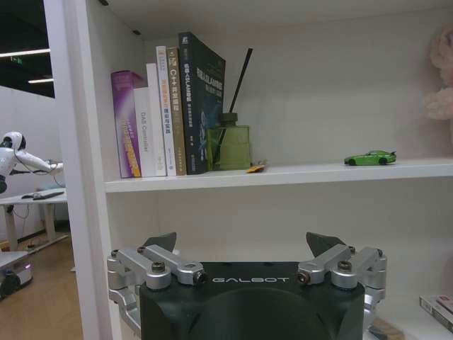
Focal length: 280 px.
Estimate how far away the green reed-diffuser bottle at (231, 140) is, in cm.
57.4
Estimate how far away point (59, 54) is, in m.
0.721
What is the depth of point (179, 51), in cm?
50.5
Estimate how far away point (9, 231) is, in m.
2.877
